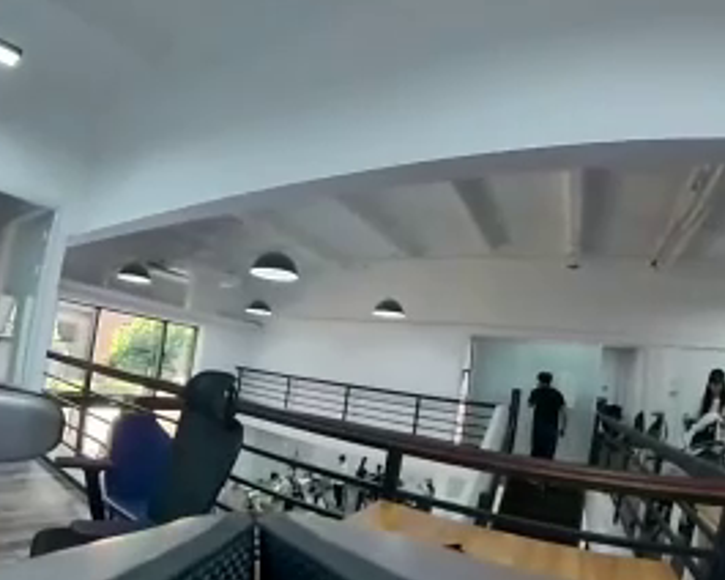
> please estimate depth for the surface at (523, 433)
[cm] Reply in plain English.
The distance from the camera to the surface at (523, 433) is 692.9 centimeters.
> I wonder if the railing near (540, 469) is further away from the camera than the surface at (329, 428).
No
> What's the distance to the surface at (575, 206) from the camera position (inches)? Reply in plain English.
The surface at (575, 206) has a depth from the camera of 190.6 inches.
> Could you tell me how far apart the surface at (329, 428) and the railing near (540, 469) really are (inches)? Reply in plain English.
As the crow flies, the surface at (329, 428) to the railing near (540, 469) is 33.6 inches.
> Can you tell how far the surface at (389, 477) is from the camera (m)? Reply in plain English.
The surface at (389, 477) lies at roughly 1.593 meters from the camera.
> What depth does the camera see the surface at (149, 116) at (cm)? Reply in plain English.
Relative to the camera, the surface at (149, 116) sits at a depth of 298.1 centimeters.
